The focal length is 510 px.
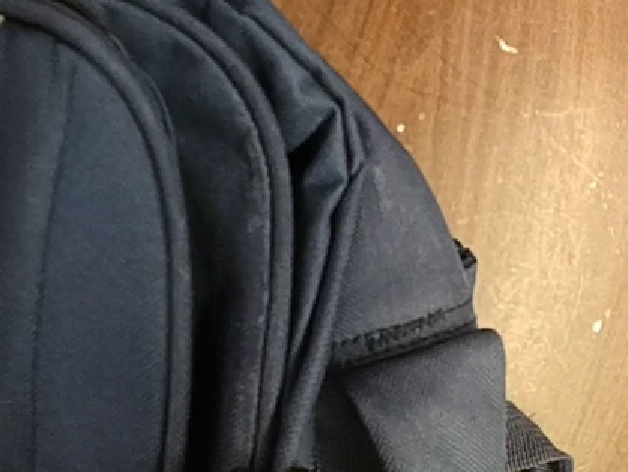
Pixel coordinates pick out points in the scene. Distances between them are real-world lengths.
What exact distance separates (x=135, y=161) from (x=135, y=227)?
1.3 centimetres

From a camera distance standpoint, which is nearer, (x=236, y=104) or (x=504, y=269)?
(x=236, y=104)

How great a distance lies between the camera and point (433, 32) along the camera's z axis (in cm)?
15.3

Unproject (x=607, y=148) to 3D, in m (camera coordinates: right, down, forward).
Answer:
(0.105, -0.030, 0.158)

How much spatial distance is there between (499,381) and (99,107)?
0.103 metres

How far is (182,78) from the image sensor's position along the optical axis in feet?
0.330

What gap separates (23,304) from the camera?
8.3cm

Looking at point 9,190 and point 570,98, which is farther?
point 570,98

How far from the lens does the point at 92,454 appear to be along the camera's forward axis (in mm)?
86

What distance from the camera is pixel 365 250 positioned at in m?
0.102

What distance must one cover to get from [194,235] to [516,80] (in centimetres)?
11.9

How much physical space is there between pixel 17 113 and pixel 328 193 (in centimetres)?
6.4

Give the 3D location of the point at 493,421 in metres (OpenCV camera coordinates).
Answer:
(0.040, 0.041, 0.102)

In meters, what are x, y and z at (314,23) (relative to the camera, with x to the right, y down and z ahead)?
(0.001, -0.067, 0.150)

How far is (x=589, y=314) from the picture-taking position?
0.160 meters

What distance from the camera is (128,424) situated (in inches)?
3.46

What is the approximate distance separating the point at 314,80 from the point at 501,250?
87 millimetres

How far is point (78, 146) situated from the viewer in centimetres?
9.1

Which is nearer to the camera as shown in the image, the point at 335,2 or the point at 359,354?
the point at 359,354

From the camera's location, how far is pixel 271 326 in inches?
3.65
